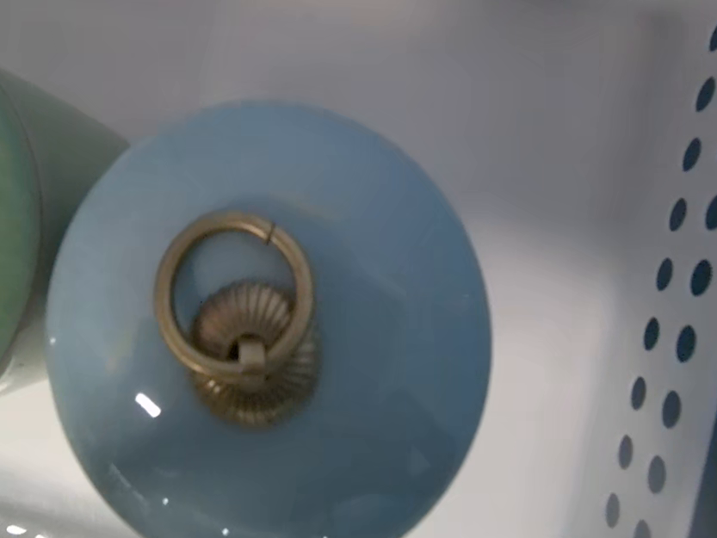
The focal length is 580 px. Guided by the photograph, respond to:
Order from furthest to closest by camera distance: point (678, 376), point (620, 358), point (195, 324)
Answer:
point (620, 358) → point (678, 376) → point (195, 324)

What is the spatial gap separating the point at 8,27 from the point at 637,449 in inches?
9.27

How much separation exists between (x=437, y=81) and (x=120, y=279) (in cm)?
12.5

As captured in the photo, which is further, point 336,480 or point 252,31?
point 252,31

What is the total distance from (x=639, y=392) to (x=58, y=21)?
0.214 metres

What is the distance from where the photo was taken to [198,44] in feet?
0.606

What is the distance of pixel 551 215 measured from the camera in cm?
18.8

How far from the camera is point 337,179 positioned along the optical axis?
0.095m

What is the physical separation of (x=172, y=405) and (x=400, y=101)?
0.125m

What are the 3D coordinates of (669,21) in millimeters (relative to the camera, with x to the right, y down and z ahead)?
(89, -68, 188)

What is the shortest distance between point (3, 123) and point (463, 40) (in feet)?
0.451

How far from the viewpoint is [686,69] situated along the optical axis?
187 mm

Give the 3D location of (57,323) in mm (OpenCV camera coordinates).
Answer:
(-55, 9, 98)

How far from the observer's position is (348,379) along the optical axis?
9.3 cm

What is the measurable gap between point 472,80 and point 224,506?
0.142 metres

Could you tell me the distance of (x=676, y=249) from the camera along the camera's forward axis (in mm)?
176

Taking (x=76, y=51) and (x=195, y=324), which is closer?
(x=195, y=324)

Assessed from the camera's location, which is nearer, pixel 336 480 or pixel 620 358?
pixel 336 480

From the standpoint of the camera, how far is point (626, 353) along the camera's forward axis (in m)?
0.189

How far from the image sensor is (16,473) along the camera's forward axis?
0.185m

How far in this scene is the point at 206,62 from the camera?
185 millimetres

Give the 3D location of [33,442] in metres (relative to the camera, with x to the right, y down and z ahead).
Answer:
(-0.113, 0.056, 0.185)

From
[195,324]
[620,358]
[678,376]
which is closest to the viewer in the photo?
[195,324]
